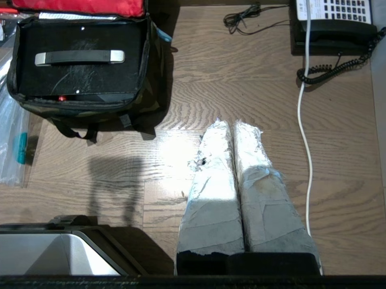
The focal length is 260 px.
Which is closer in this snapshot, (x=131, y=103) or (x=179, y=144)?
(x=131, y=103)

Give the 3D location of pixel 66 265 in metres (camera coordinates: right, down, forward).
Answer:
(-0.197, 0.190, 0.412)

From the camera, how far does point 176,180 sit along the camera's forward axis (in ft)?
2.246

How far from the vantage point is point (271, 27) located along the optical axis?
0.738 metres

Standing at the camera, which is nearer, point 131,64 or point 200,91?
point 131,64

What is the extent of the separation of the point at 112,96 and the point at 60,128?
157 mm

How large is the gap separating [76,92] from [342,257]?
2.451ft

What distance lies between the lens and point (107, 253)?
0.429 meters

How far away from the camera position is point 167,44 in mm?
759

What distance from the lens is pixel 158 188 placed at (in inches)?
26.98

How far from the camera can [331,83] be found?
688mm

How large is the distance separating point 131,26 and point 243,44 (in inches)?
12.62

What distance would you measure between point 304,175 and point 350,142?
0.152 m

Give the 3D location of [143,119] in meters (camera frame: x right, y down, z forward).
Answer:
(-0.135, -0.070, 0.723)

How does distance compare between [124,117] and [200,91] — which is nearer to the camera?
[124,117]

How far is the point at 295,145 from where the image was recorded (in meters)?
0.670

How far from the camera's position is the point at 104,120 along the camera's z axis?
2.166 feet

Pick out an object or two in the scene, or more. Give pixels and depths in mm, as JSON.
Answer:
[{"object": "bag", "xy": [83, 110], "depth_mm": 565}]
